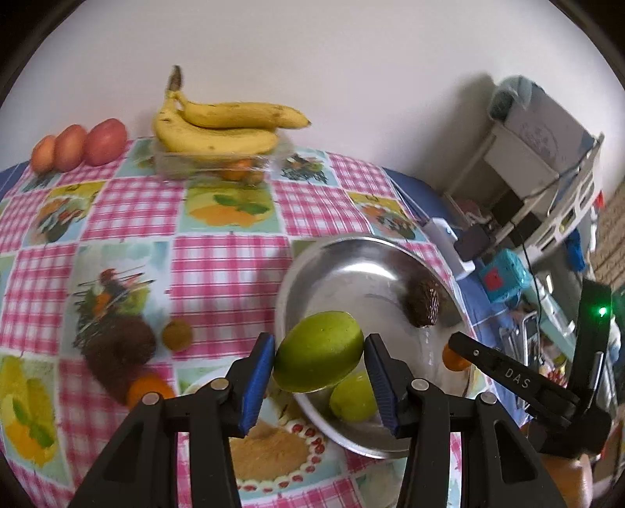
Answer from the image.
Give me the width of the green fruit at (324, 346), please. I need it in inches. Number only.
1.3

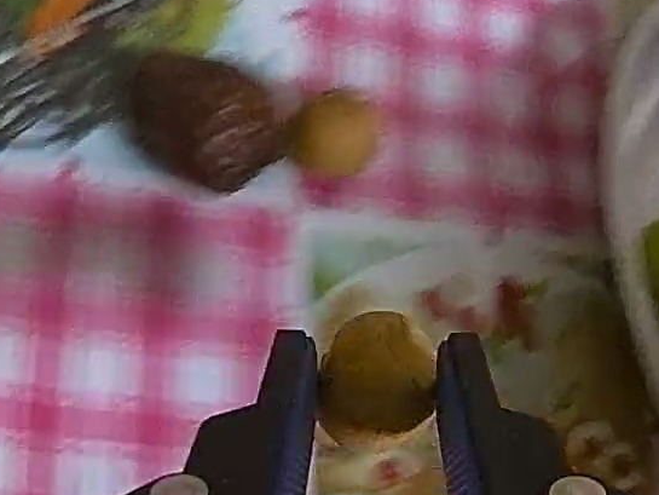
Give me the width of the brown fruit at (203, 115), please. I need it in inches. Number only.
1.6

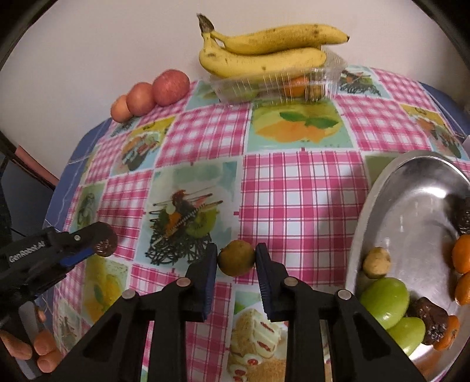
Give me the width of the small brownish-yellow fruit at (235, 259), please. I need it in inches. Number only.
1.1

